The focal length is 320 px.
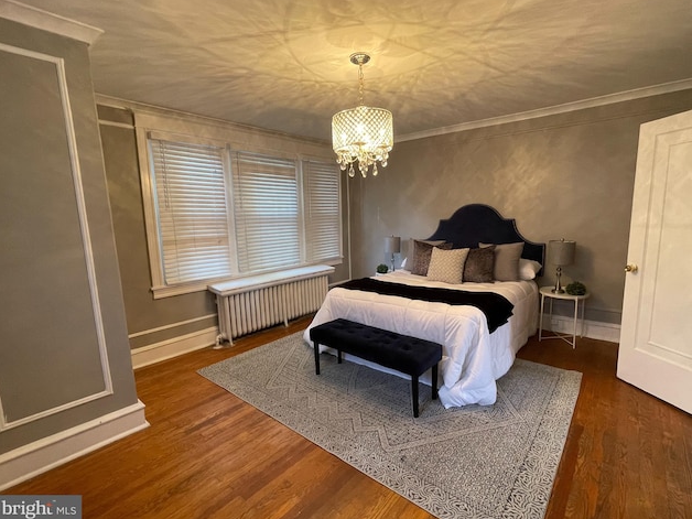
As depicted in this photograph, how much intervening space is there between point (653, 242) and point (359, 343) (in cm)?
231

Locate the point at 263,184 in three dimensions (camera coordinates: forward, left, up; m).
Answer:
(4.05, 1.02, 0.93)

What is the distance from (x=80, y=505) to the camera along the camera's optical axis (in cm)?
167

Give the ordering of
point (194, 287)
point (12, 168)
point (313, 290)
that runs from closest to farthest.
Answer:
1. point (12, 168)
2. point (194, 287)
3. point (313, 290)

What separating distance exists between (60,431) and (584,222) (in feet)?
15.4

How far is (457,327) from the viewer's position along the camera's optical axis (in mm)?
2432

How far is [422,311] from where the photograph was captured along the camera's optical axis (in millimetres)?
2625

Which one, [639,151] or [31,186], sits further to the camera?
[639,151]

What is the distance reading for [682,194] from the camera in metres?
2.21

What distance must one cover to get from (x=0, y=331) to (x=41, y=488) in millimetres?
882

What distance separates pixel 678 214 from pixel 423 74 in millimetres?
2053

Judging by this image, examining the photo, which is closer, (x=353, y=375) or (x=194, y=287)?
(x=353, y=375)

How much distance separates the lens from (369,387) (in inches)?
105

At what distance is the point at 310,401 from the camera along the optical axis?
250cm

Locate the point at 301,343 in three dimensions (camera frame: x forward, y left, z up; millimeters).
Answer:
(3608, 494, -930)

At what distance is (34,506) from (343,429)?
165 centimetres

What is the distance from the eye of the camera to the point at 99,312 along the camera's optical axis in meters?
2.02

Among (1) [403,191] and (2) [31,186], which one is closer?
(2) [31,186]

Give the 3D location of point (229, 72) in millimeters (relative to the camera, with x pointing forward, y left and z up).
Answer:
(2395, 855, 1378)

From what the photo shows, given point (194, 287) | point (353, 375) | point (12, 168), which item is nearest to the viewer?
point (12, 168)

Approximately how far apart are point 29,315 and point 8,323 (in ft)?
0.28

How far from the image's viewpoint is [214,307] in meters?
3.72

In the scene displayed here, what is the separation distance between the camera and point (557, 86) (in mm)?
2811
